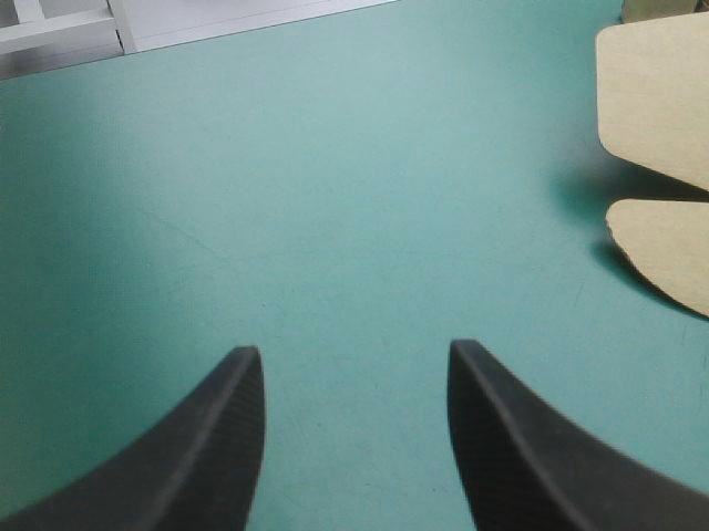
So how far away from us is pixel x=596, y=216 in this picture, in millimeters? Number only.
425
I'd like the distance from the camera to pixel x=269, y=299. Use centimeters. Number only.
37.0
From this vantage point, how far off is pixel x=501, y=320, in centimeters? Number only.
36.0
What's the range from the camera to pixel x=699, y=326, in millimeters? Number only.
356
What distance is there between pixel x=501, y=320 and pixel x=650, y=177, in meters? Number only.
0.204
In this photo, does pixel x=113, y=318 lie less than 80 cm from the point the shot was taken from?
Yes
